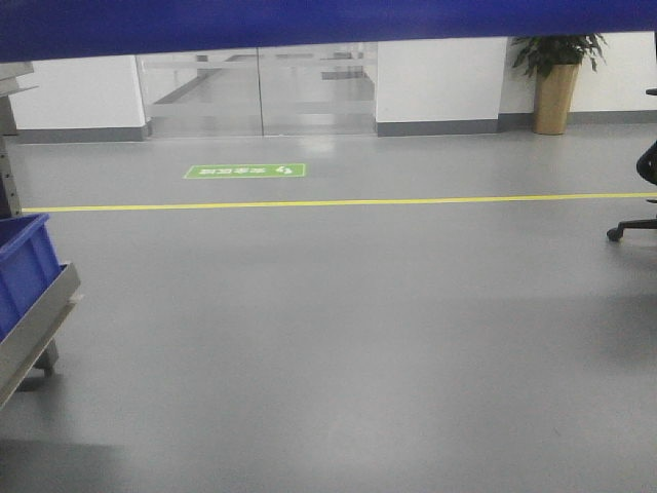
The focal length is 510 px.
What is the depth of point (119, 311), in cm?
178.8
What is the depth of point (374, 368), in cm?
149.0
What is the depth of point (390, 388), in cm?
139.5
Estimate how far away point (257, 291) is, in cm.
189.5
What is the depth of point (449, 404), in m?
1.349
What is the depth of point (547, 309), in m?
1.761
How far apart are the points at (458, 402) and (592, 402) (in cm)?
34.5
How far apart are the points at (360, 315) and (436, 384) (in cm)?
41.1
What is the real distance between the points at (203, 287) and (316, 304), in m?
0.452
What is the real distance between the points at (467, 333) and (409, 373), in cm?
28.1
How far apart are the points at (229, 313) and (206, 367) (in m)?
0.279
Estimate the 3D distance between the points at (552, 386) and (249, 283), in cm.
110.0
